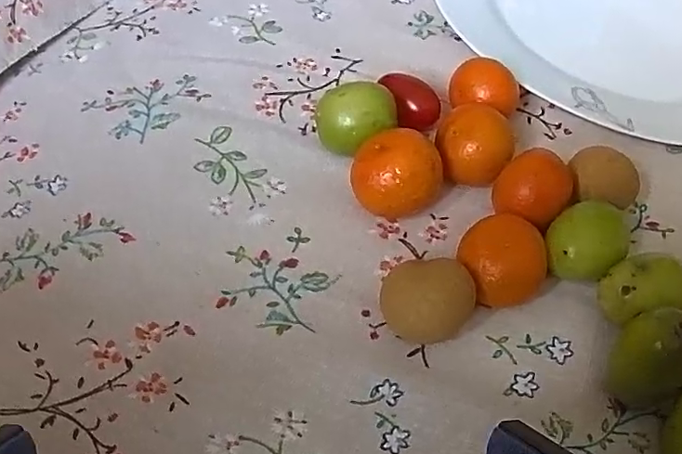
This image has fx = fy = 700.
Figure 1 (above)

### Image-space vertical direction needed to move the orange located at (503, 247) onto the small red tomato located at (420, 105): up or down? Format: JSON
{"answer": "up"}

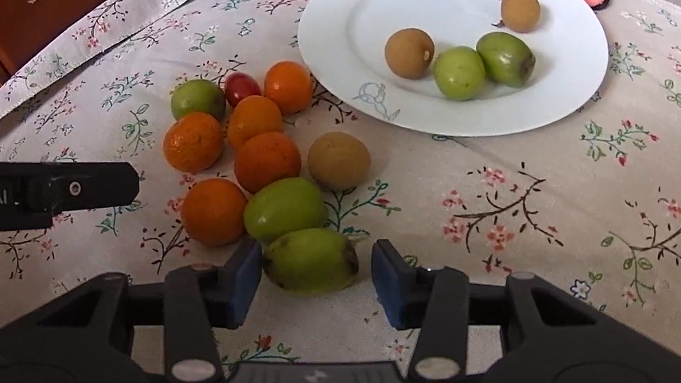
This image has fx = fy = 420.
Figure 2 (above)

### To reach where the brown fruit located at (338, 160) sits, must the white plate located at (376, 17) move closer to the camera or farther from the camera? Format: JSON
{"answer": "closer"}

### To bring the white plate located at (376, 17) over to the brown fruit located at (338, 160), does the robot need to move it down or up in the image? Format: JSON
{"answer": "down"}

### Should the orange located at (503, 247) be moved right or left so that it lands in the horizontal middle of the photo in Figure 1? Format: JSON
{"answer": "left"}

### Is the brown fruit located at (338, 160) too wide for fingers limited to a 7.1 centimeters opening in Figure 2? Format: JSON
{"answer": false}

